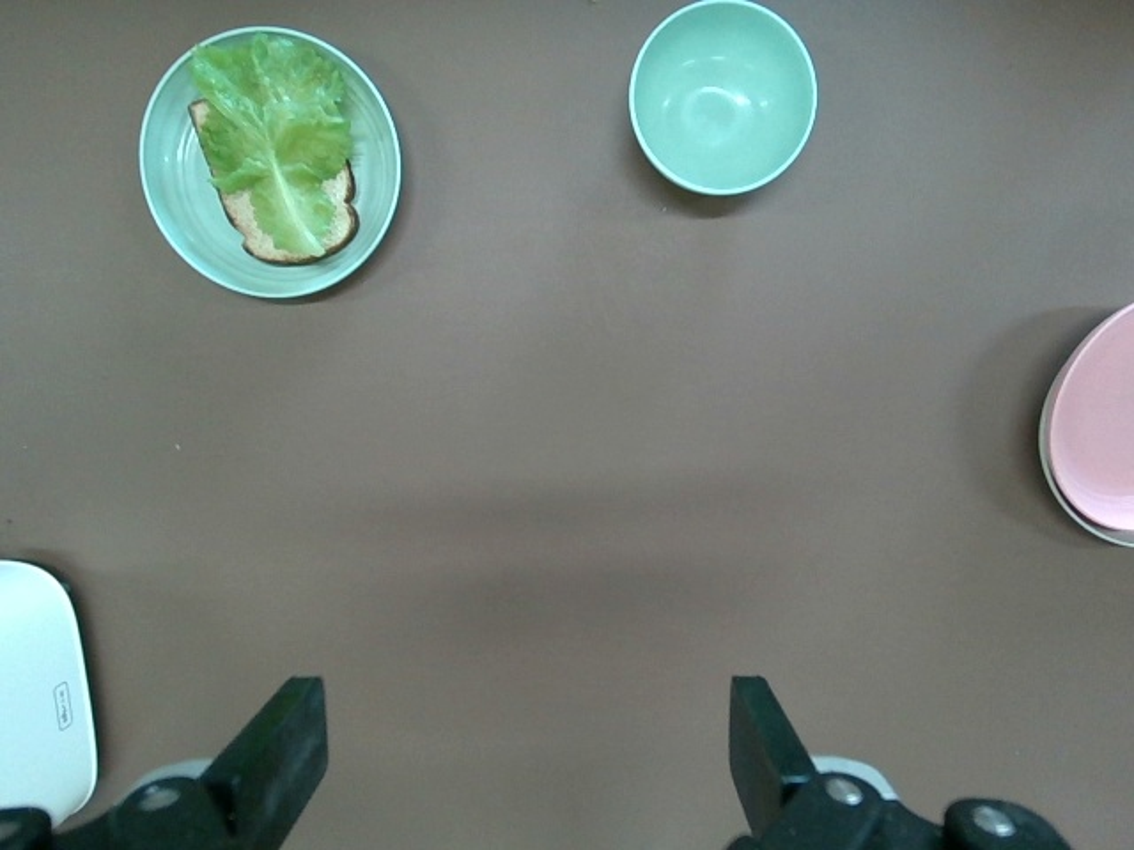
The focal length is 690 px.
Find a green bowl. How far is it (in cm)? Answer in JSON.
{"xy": [722, 80], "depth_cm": 52.3}
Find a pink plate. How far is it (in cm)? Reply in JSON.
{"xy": [1092, 411], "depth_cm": 54.9}
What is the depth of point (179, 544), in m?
0.58
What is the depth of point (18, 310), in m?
0.56
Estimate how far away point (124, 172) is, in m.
0.55
